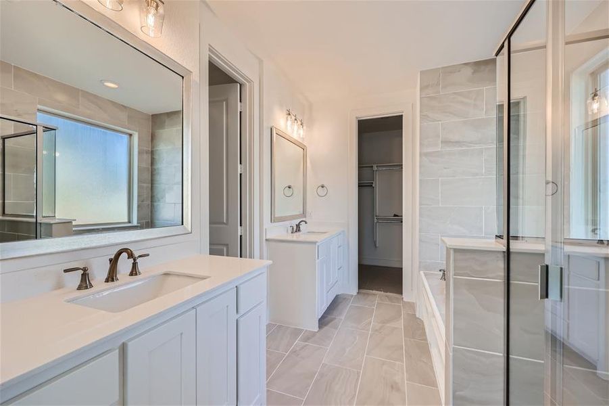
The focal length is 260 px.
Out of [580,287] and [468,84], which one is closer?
[580,287]

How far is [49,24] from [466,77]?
3.24 m

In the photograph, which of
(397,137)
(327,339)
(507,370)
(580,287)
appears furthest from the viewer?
(397,137)

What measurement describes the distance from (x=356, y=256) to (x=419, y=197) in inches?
46.0

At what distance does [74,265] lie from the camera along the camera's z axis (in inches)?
41.6

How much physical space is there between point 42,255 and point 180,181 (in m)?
0.75

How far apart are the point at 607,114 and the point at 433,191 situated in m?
1.91

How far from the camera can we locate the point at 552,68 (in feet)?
3.01

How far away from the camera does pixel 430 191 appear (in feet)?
9.23

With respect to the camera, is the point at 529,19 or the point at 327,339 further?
the point at 327,339

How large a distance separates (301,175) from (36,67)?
268 centimetres

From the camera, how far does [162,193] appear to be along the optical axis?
1.51 m

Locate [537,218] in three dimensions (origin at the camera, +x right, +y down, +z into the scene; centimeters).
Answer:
(92, 6, 101)

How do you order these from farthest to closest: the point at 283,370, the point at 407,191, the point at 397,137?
the point at 397,137 → the point at 407,191 → the point at 283,370

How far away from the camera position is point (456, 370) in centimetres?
125

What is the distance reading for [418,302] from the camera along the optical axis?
9.36ft

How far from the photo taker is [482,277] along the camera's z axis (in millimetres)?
1158

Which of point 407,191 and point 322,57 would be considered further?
point 407,191

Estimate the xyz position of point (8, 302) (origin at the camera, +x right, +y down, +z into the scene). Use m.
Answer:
(-1.01, 0.34, 0.87)

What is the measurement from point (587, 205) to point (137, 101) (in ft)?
6.80

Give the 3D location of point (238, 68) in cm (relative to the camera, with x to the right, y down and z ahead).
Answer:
(-57, -116, 221)

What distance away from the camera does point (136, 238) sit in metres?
1.30

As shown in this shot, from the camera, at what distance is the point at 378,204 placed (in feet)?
15.5
